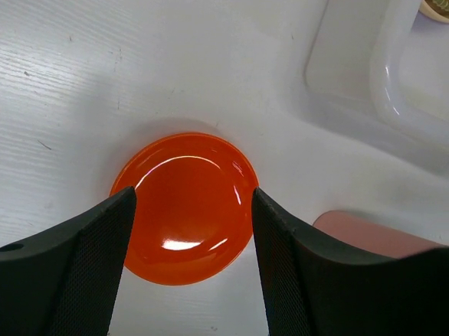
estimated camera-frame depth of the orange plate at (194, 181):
29 cm
